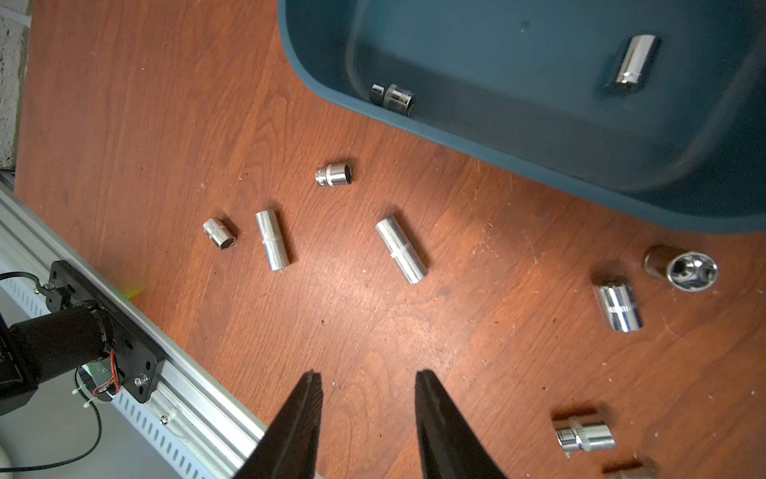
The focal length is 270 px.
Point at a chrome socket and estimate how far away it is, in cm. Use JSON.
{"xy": [214, 228], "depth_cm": 24.5}
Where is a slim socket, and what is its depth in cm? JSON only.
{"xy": [269, 230], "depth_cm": 22.2}
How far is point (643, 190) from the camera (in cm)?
14.7
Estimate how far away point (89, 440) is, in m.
0.31
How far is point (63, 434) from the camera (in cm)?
30.0
